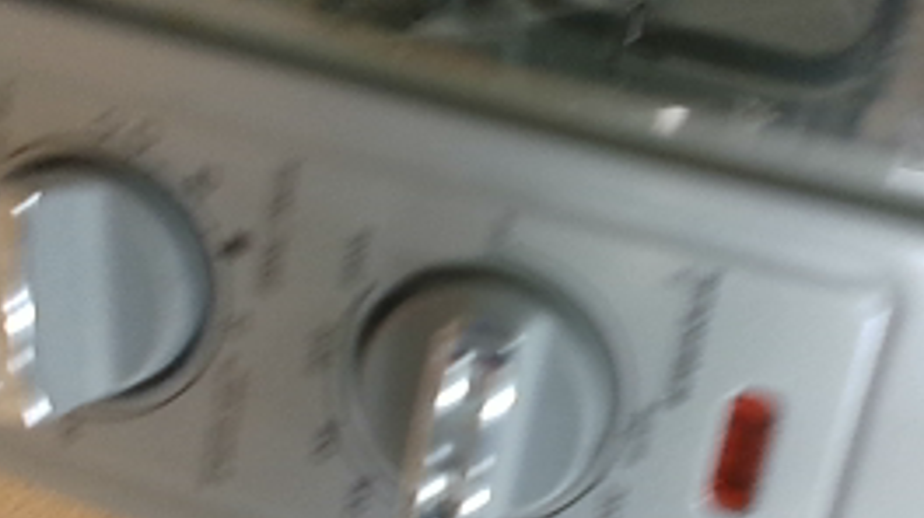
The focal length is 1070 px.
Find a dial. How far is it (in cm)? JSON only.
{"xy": [85, 264], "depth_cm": 15.2}
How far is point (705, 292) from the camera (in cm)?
15.0
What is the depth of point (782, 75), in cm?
15.0
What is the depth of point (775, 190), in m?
0.148
